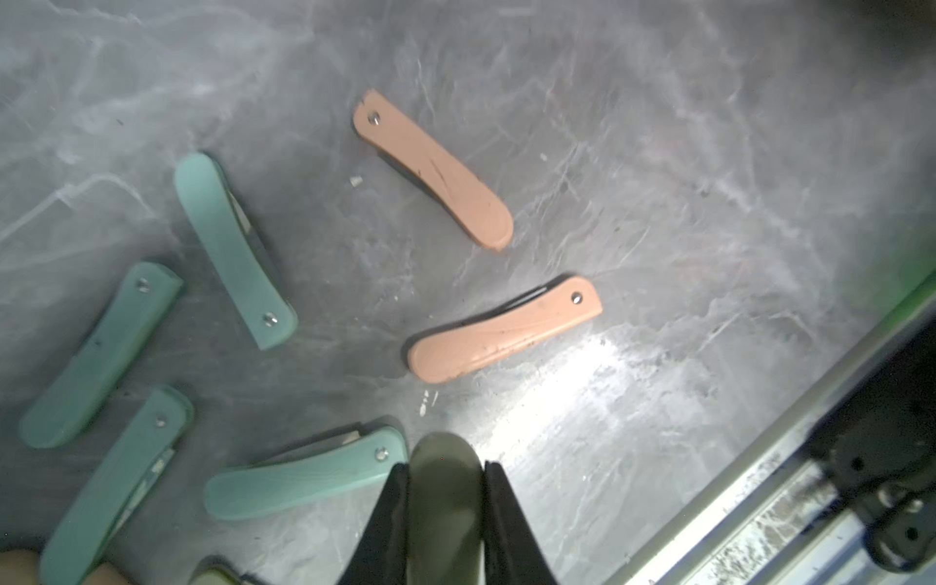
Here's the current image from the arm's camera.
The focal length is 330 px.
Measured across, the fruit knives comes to 2.0 cm.
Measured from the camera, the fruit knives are 16.3 cm away.
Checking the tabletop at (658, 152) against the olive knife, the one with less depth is the olive knife.
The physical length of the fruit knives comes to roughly 10.0 cm.
